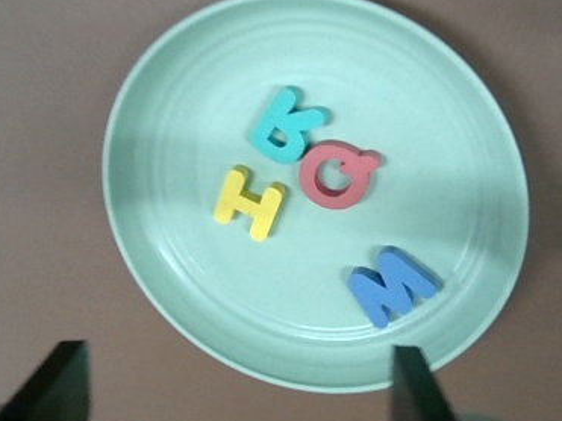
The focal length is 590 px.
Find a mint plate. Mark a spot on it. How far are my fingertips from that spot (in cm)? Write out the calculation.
Where the fingertips would meet: at (240, 381), depth ≈ 16.4 cm
Mint plate: at (243, 305), depth ≈ 31.7 cm
Forward = object depth − fingertip depth = 31.7 − 16.4 = 15.3 cm
Right of the fingertips ≈ -0.8 cm
Down from the fingertips ≈ 1.6 cm
Total distance = √(forward² + right² + down²) = √(15.3² + (-0.8)² + 1.6²) = 15.4 cm
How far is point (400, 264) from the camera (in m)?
0.28
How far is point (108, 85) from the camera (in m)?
0.31
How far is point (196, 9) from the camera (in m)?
0.28
